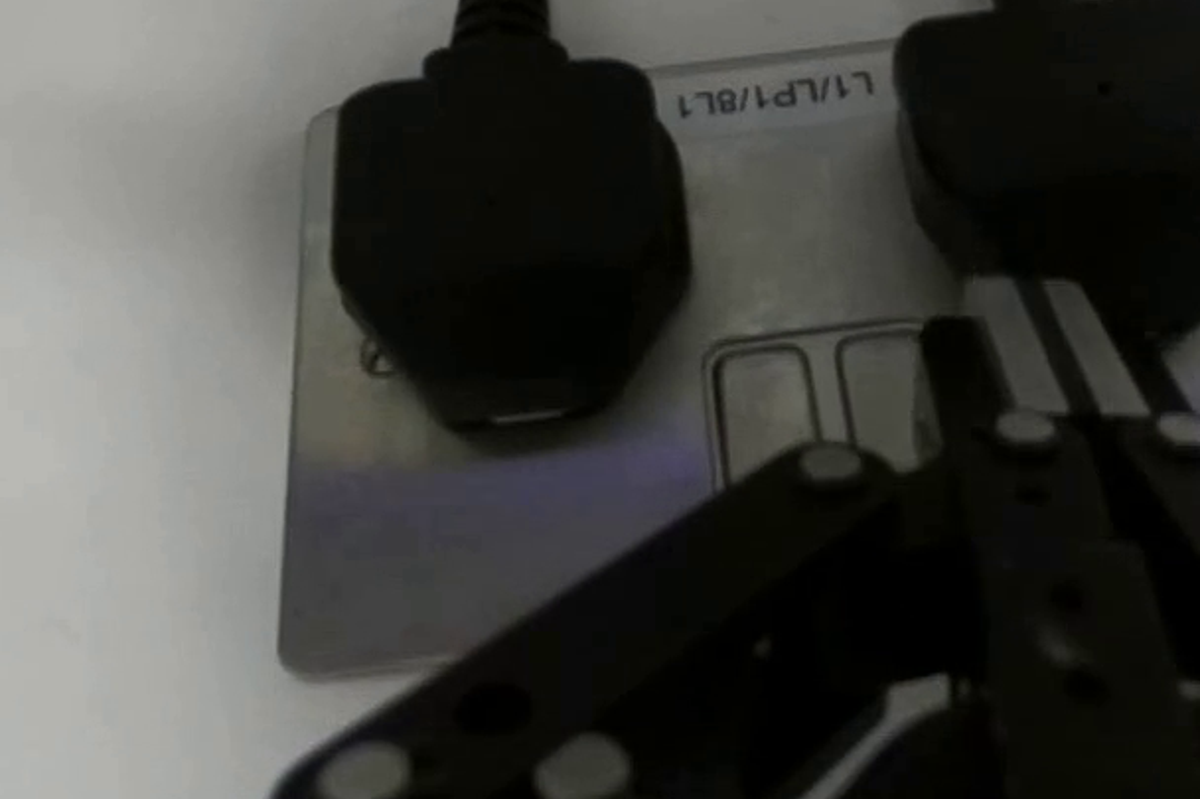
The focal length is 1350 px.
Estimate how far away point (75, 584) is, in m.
0.179
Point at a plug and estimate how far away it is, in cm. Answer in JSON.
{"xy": [514, 247], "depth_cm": 17.1}
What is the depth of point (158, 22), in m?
0.225
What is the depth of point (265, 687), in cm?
17.1
